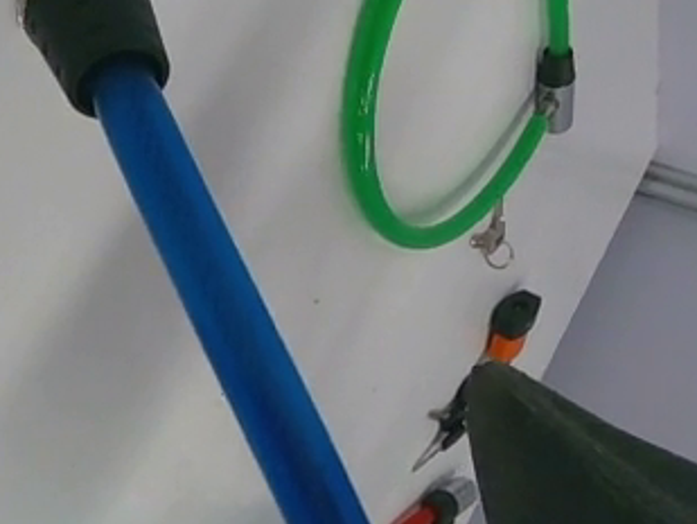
From the camera, how far is the point at (x=147, y=168) in cm?
13.9
If I'm looking through this camera, how far away is the point at (x=330, y=10) in cm?
33.6
Tell me the distance between the camera and the point at (x=362, y=371). (Unit: cm)
48.6
is the point at (x=691, y=364) closer than 50cm to the camera
No
Not the pixel distance, the real one: how far is the point at (x=147, y=168) from the point at (x=330, y=10) in cm?
21.5
Tell me the distance from the viewpoint to the point at (x=75, y=251). (Unit: cm)
26.2
Order the point at (x=233, y=170) and the point at (x=343, y=195) by distance to the camera: which is closest?
point at (x=233, y=170)
